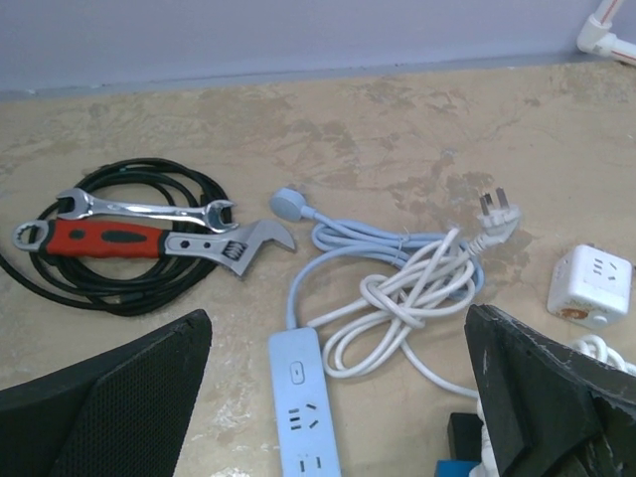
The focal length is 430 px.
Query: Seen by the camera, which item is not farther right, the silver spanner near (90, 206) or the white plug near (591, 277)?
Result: The silver spanner
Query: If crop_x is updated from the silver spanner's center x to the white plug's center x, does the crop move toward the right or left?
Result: Right
